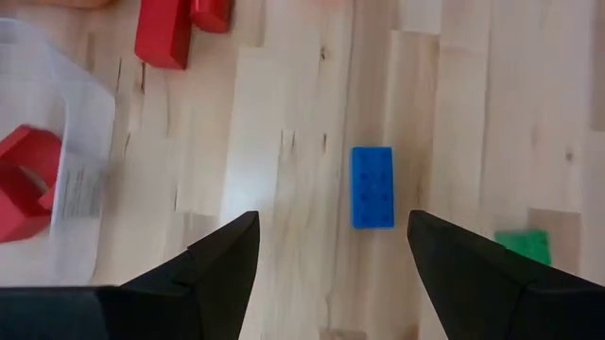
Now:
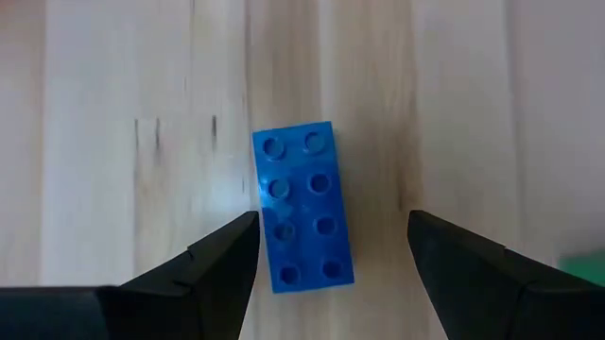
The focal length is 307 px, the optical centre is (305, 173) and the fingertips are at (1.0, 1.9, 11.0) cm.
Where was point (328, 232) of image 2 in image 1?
[385, 199]
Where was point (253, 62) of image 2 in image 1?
[349, 106]
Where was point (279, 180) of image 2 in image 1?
[365, 173]
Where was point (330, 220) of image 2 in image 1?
[386, 195]
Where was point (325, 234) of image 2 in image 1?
[384, 200]
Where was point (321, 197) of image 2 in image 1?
[384, 184]
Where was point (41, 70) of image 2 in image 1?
[232, 97]
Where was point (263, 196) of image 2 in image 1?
[356, 180]
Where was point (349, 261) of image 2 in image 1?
[393, 215]
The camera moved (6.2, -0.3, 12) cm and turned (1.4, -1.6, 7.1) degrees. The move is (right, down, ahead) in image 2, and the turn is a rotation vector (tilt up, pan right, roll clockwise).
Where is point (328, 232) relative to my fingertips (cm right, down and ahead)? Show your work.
In image 1: (385, 199)
Lens distortion: small
With the camera's turn undone = (385, 199) rotated by (-1.4, 1.6, -7.1) degrees = (397, 196)
Parallax in x = 397 − 328 = 69 px
Pixels from centre = 397 − 305 = 92 px
Depth = (focal length × move right − pixels from centre × move ahead) / parallax = (307 × 6.2 − 92 × 12) / 69 = (1903.4 − 1104) / 69 = 799.4 / 69 = 11.6 cm
Right of the camera = (x − centre x) × depth / focal length = (328 − 305) × 11.6 / 307 = 0.9 cm
Down from the camera = (y − centre y) × depth / focal length = (232 − 173) × 11.6 / 307 = 2.2 cm
From the fingertips = (right, down, depth) − fingertips = (0.9, 2.2, 11.6) − (1.0, 1.9, 11.0) = (-0.1, 0.3, 0.6) cm
Between the fingers? yes
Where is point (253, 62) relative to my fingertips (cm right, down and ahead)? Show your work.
In image 1: (349, 106)
Lens distortion: small
With the camera's turn undone = (349, 106) rotated by (-1.4, 1.6, -7.1) degrees = (349, 108)
Parallax in x = 349 − 253 = 96 px
Pixels from centre = 349 − 305 = 44 px
Depth = (focal length × move right − pixels from centre × move ahead) / parallax = (307 × 6.2 − 44 × 12) / 96 = (1903.4 − 528) / 96 = 1375.4 / 96 = 14.3 cm
Right of the camera = (x − centre x) × depth / focal length = (253 − 305) × 14.3 / 307 = -2.4 cm
Down from the camera = (y − centre y) × depth / focal length = (62 − 173) × 14.3 / 307 = -5.2 cm
From the fingertips = (right, down, depth) − fingertips = (-2.4, -5.2, 14.3) − (1.0, 1.9, 11.0) = (-3.4, -7.1, 3.3) cm
Between the fingers? no
